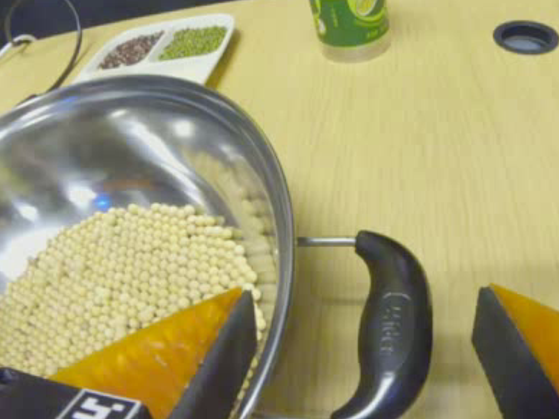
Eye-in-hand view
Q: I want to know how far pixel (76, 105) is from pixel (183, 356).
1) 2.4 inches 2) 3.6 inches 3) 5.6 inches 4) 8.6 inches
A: 4
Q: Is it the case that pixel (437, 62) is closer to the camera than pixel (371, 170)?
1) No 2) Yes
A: 1
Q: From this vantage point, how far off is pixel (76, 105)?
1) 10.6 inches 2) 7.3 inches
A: 1
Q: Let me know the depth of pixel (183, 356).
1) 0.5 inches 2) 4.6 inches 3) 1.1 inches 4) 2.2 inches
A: 2
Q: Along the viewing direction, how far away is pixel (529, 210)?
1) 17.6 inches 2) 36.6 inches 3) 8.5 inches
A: 3
